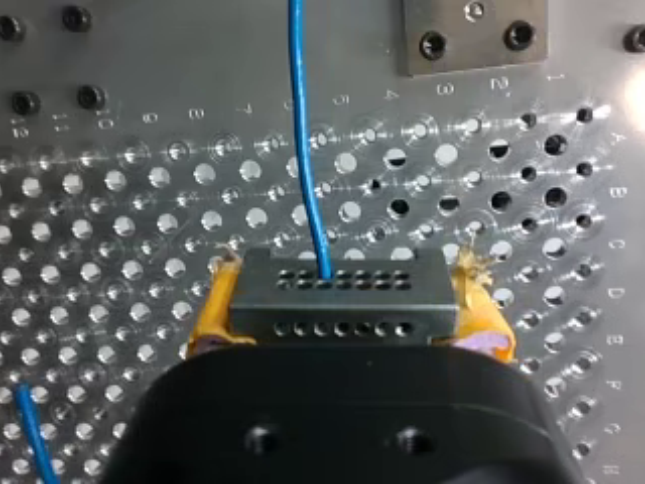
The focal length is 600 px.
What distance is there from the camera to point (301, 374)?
0.082m

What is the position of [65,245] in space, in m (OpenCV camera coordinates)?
(-0.115, 0.001, 0.274)

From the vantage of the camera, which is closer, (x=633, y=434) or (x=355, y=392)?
(x=355, y=392)

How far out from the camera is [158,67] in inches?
9.71

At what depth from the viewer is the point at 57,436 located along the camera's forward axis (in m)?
0.302

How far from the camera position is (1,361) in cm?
29.7

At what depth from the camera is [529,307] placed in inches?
9.54

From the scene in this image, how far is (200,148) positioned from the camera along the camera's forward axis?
0.252 m

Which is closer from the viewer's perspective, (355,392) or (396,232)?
(355,392)

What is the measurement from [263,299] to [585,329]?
172 mm

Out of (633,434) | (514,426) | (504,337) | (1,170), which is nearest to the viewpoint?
(514,426)

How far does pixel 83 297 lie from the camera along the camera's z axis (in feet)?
0.917

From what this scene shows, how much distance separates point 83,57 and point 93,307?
0.359 feet

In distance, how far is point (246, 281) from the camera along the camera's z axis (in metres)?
0.123

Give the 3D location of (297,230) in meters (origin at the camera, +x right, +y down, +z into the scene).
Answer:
(-0.011, -0.005, 0.253)

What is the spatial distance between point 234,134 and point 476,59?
0.099 meters

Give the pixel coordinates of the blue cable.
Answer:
(303,132)

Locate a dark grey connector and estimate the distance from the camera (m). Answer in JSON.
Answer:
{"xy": [339, 295], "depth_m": 0.117}

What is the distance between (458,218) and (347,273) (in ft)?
0.412
